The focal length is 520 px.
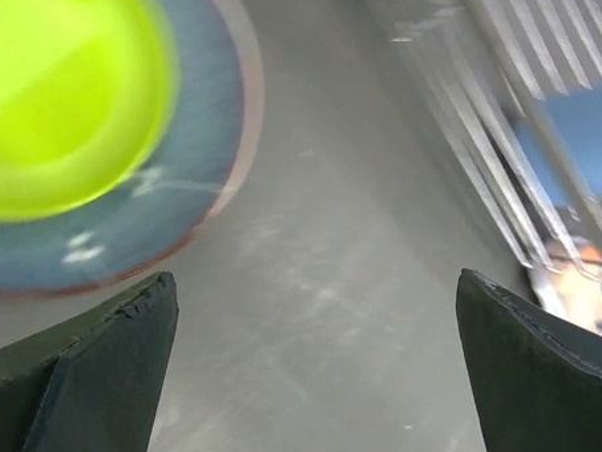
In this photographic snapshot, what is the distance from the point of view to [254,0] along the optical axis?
0.342 m

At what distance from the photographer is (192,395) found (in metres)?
0.298

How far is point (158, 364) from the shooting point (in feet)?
0.448

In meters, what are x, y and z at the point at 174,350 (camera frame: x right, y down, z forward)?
(-0.072, 0.071, 0.297)

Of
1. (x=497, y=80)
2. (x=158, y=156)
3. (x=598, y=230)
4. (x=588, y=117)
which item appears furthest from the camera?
(x=497, y=80)

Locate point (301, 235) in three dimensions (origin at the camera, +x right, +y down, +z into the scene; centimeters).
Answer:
(0.0, 0.6, 33.8)

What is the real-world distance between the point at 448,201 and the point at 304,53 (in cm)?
15.2

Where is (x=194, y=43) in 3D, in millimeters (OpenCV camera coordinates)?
(-59, -101, 286)

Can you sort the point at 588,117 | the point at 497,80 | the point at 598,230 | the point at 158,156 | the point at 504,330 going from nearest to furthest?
the point at 504,330 → the point at 158,156 → the point at 598,230 → the point at 588,117 → the point at 497,80

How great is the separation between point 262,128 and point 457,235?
0.170 m

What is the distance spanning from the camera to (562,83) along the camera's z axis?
1.497 ft

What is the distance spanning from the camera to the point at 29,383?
0.077 metres

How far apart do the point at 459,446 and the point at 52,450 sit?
1.143 feet

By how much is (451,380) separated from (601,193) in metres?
0.174

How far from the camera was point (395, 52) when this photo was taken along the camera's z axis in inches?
15.19

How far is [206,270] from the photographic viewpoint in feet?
1.017

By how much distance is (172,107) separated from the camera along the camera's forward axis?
0.919ft

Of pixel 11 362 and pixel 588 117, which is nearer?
pixel 11 362

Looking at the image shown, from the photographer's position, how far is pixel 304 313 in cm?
33.3

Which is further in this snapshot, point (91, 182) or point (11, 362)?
point (91, 182)

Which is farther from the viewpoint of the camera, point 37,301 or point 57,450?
point 37,301

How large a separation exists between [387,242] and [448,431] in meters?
0.142

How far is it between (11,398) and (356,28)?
0.355 m
